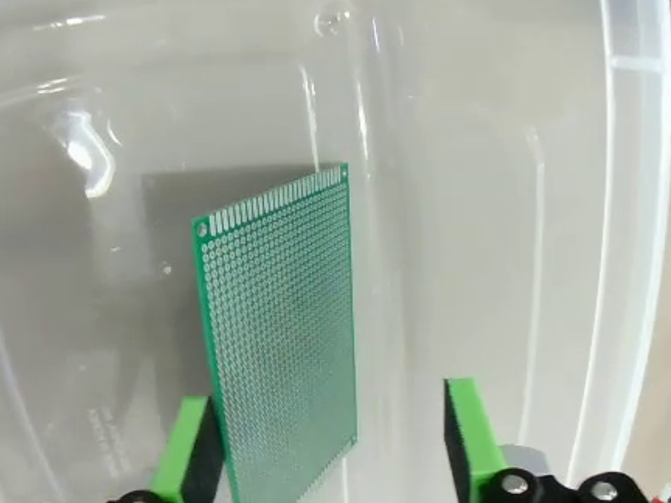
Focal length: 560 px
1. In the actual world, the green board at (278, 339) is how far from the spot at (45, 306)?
7.3 centimeters
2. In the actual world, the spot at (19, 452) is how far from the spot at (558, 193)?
19.0 centimeters
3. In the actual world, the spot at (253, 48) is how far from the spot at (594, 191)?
11.0 centimeters
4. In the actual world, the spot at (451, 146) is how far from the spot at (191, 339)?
10.8 centimeters
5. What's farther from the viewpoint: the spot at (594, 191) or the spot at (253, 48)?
the spot at (253, 48)
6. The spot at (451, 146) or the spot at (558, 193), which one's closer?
the spot at (558, 193)
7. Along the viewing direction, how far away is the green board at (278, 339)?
17.1 centimeters
